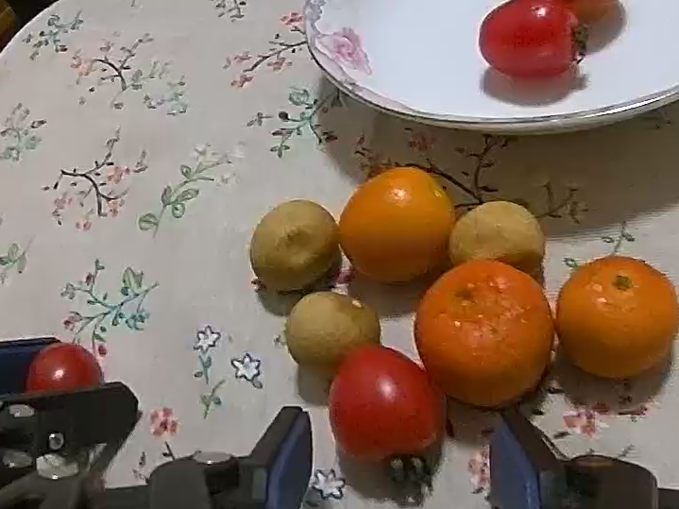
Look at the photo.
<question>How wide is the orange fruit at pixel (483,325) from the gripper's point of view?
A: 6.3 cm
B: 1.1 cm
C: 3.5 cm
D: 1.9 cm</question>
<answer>C</answer>
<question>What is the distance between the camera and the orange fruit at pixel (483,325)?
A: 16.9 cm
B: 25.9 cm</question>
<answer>A</answer>
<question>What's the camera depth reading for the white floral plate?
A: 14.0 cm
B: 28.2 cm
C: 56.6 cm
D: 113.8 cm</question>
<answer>B</answer>
